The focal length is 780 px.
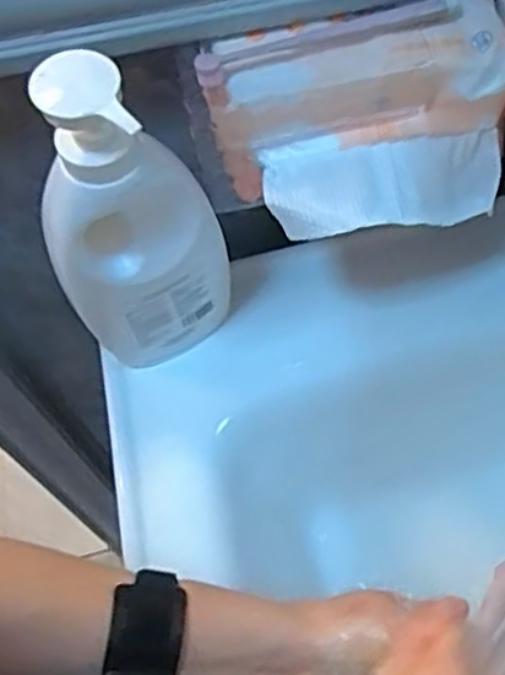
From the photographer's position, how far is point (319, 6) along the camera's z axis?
1.706 ft

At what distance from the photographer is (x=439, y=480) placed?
0.681 m

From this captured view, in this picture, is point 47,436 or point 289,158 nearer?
point 289,158

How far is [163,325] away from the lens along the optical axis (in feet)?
2.026

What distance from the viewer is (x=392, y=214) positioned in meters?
0.530

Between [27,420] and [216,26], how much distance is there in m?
0.516

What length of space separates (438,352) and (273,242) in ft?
0.580

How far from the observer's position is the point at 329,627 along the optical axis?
1.361 feet

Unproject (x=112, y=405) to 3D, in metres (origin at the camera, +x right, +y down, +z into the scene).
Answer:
(-0.111, 0.055, 0.669)

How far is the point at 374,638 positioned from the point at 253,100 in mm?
341

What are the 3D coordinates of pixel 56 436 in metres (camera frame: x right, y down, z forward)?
(-0.209, 0.107, 0.907)

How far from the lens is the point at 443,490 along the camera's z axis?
682 mm

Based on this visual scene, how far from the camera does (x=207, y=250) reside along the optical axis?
1.868 ft

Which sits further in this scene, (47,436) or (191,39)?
(47,436)

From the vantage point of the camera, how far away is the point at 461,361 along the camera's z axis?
66.0cm

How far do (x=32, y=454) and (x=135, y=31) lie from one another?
53.6 centimetres

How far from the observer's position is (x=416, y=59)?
51.4 cm

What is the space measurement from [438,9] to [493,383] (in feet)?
1.032

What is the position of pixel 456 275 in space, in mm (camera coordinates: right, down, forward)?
(181, -55, 667)

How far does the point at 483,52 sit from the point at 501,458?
0.347 meters
